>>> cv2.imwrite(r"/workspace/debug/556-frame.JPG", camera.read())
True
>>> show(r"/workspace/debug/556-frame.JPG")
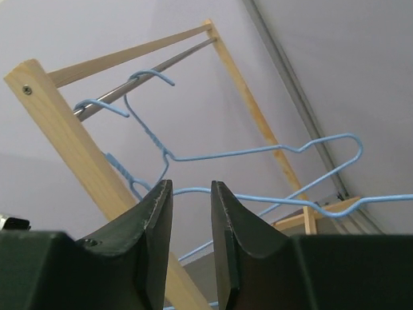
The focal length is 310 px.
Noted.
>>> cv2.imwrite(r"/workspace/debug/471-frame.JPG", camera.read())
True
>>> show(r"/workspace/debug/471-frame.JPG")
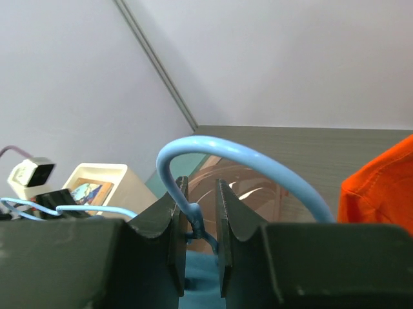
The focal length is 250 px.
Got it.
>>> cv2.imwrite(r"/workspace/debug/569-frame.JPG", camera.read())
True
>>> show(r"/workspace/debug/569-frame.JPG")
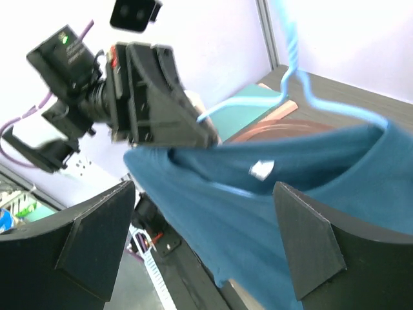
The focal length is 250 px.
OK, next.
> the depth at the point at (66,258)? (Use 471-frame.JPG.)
Approx. 31 millimeters.
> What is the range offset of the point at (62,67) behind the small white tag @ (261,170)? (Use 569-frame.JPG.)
Approx. 52 millimeters.
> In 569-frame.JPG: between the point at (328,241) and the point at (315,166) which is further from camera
The point at (315,166).
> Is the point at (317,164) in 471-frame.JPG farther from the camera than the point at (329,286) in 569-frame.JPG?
Yes.
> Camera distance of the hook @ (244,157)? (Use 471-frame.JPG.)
Approx. 66 millimeters.
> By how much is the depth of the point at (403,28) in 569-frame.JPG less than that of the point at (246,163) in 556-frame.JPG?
319 millimeters.
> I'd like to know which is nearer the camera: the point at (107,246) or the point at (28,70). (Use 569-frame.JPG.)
The point at (107,246).
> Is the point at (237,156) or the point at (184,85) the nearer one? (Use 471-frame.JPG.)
The point at (237,156).
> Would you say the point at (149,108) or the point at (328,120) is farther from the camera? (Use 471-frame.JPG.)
The point at (149,108).
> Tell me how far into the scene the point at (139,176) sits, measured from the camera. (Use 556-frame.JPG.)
Approx. 937 millimeters.
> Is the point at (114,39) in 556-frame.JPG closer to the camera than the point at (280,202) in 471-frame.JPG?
No.
